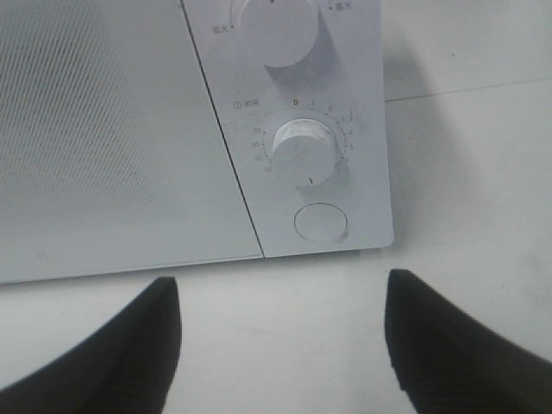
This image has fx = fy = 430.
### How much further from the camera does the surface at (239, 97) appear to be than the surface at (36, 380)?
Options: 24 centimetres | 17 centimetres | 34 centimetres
17 centimetres

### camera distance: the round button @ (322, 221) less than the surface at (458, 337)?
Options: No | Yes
No

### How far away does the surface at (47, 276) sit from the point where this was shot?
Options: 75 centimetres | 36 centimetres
36 centimetres

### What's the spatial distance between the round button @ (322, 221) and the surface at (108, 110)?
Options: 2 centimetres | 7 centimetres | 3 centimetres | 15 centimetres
15 centimetres

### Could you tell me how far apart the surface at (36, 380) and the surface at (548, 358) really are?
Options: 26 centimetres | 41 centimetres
26 centimetres

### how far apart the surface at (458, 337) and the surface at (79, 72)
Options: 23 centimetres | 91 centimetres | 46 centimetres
23 centimetres

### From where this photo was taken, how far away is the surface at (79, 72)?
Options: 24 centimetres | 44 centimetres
24 centimetres

